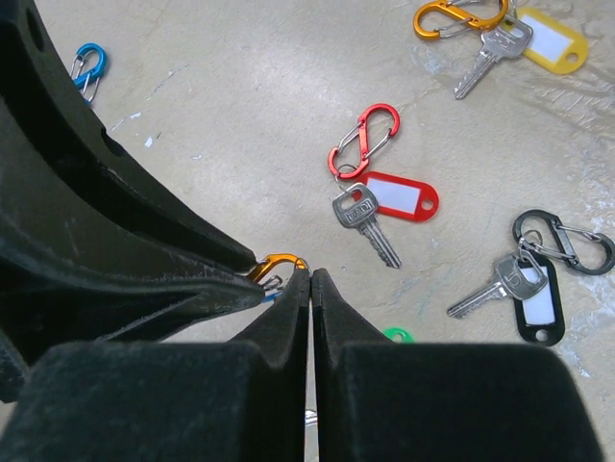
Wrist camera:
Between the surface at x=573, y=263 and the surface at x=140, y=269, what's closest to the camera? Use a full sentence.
Depth-wise, of the surface at x=573, y=263 and the surface at x=140, y=269, the nearer is the surface at x=140, y=269.

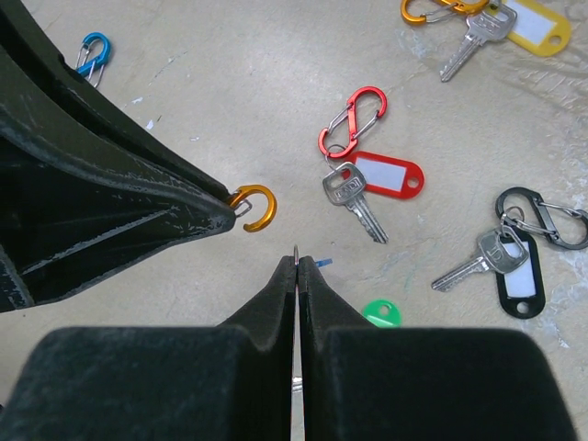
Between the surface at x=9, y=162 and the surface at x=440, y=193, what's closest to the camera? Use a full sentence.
Depth-wise, of the surface at x=9, y=162 and the surface at x=440, y=193, the nearer is the surface at x=9, y=162.

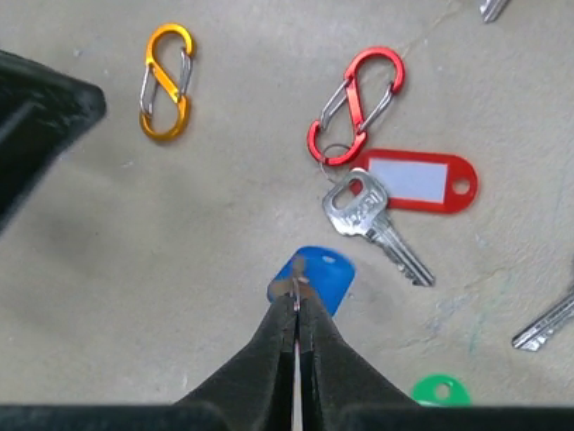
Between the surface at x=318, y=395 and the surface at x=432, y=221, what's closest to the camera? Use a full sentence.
Depth-wise, of the surface at x=318, y=395 and the surface at x=432, y=221, the nearer is the surface at x=318, y=395.

